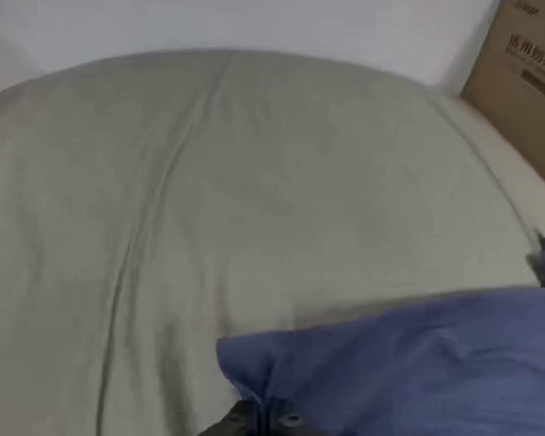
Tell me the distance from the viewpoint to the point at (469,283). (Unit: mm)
Maybe 230 millimeters.
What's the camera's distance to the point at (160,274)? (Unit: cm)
Roughly 19.0 centimeters.
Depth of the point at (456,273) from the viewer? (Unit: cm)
It's 23.6 centimeters away.
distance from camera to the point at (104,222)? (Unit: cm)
Depth: 21.7 centimeters.
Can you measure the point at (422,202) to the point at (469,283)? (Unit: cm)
Best guess: 10.7 centimeters.
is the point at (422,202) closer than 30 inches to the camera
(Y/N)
Y
